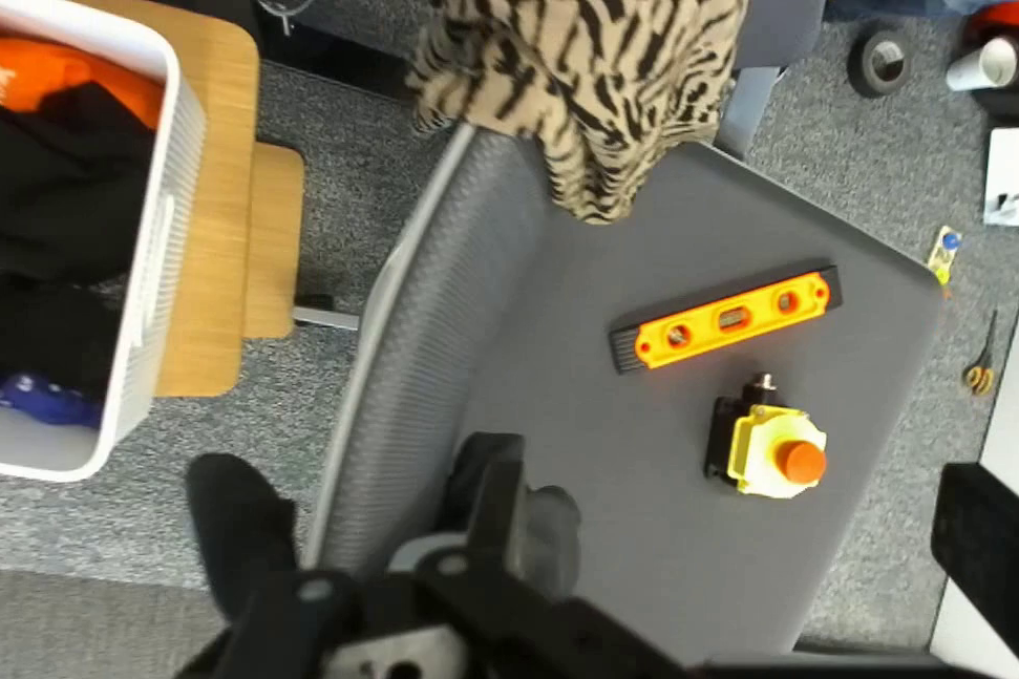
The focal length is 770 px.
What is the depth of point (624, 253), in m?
0.70
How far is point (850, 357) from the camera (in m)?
0.80
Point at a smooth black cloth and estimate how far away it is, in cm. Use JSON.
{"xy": [27, 176], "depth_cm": 51.5}
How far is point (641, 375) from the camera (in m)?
0.73
